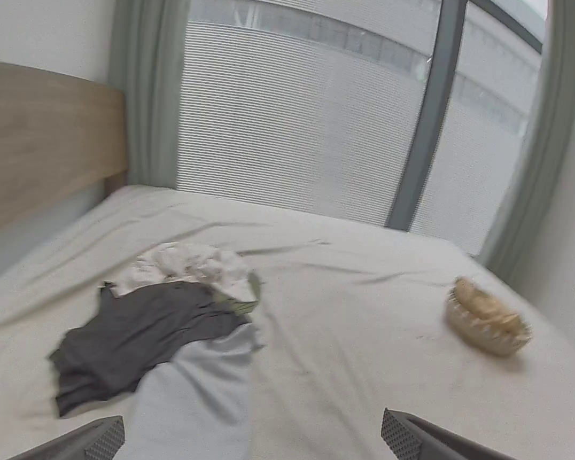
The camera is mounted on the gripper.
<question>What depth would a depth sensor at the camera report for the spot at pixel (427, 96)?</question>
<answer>About 1.544 m</answer>
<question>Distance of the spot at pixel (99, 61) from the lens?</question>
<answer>About 0.983 m</answer>
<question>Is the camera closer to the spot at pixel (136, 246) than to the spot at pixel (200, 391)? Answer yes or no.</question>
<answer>No</answer>
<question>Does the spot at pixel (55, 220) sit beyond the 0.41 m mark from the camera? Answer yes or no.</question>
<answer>Yes</answer>
